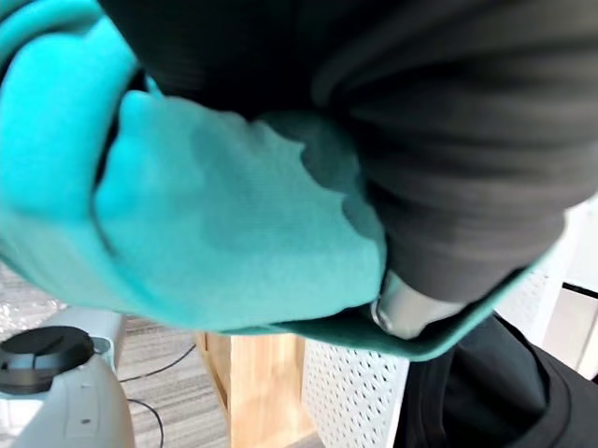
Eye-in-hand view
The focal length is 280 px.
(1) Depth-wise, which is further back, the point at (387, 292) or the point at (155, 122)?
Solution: point at (387, 292)
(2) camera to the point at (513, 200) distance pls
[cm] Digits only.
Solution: 6
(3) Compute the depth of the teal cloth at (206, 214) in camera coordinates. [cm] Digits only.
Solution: 7
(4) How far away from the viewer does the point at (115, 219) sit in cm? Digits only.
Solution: 7
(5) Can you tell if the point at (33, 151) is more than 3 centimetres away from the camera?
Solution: yes
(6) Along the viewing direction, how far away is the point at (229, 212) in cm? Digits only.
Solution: 7
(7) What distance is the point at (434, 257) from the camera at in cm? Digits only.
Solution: 8
